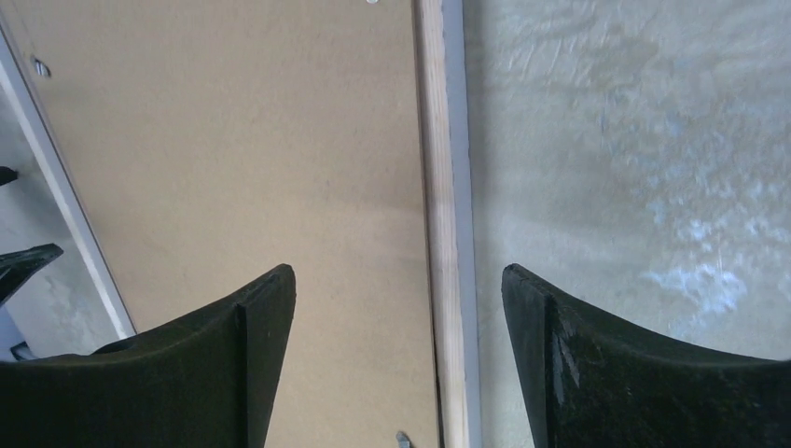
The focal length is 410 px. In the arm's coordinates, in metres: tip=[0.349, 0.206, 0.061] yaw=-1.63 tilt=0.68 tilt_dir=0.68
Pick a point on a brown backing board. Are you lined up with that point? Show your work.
Brown backing board: pixel (231, 106)
Where the gripper would land if it went straight down: (450, 225)
Offset right in the image ≈ -0.129 m
Offset up in the image ≈ 0.047 m
Image right, in the arm's axes = (cos(yaw), sin(yaw)) = (cos(-1.63), sin(-1.63)) = (-0.059, -0.998)
Image up, in the arm's axes = (-sin(yaw), cos(yaw)) = (0.998, -0.059)
Move = offset right × image right + offset up × image up = -0.129 × (-0.059, -0.998) + 0.047 × (0.998, -0.059) = (0.055, 0.126) m
Goal = tip + move = (0.349, 0.206) + (0.055, 0.126) = (0.404, 0.332) m
Distance to move = √(0.055² + 0.126²) = 0.137 m
Lined up (within 0.02 m)? 0.137 ≥ 0.02, so no
